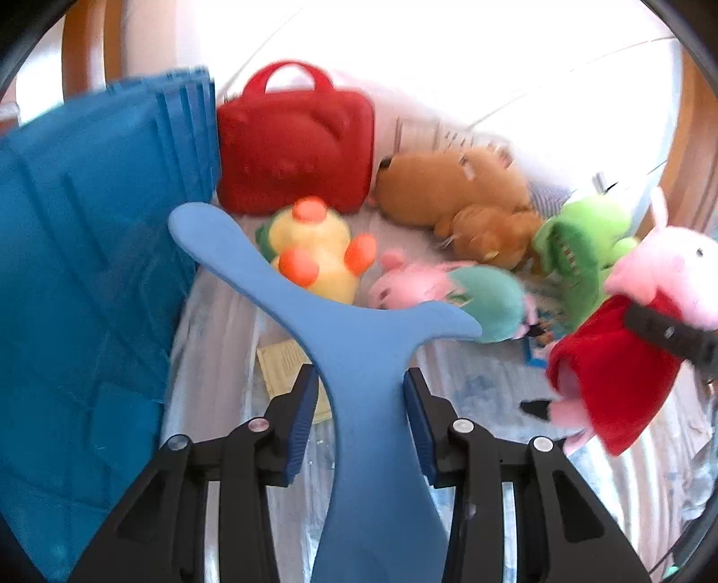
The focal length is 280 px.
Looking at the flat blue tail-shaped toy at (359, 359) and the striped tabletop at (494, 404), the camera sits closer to the flat blue tail-shaped toy.
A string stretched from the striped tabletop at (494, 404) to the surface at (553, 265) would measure 8.2 inches.
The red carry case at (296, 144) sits 14.6 inches from the camera.
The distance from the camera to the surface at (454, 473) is 2.5 inches.
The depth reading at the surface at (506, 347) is 12.2 inches.
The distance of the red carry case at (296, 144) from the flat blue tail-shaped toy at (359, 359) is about 15.1 inches.
